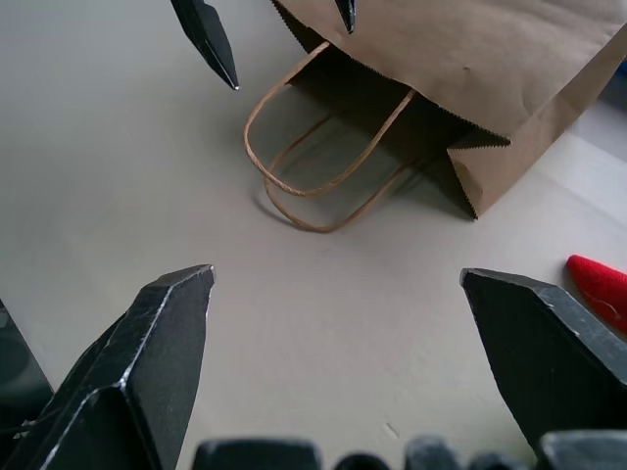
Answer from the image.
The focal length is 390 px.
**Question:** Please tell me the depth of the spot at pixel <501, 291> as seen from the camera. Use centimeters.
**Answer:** About 8.5 cm from the camera.

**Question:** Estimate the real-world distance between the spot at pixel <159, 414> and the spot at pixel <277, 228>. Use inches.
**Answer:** 7.9 in or so.

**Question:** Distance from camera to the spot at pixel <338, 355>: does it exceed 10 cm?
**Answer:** yes

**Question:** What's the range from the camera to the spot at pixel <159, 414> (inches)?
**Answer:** 2.6 in.

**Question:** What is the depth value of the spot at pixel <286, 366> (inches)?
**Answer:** Close to 8.5 in.

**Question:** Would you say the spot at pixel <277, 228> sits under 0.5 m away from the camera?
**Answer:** yes

